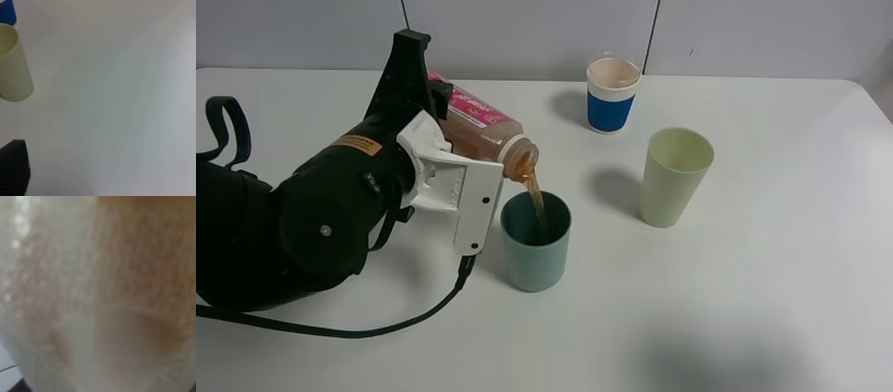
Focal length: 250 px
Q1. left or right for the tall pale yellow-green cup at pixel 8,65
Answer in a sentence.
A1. To center on the tall pale yellow-green cup at pixel 8,65, the arm must translate left.

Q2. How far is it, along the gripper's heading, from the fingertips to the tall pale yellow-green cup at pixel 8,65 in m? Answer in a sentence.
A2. To be level with the tall pale yellow-green cup at pixel 8,65, the gripper must still advance 0.22 m.

